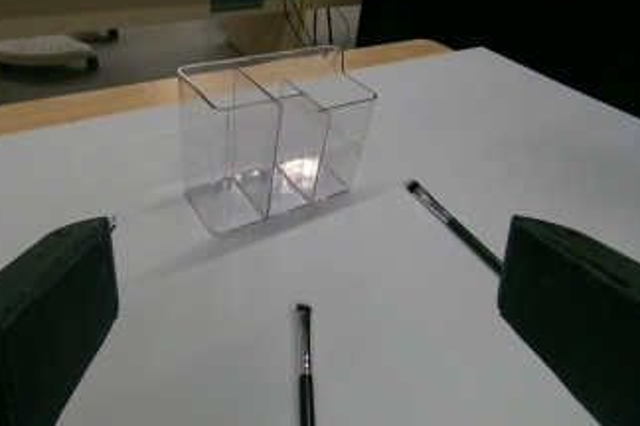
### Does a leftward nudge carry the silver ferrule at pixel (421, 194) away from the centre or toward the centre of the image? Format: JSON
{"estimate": "toward the centre"}

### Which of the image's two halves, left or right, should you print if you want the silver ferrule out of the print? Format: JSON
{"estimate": "left"}

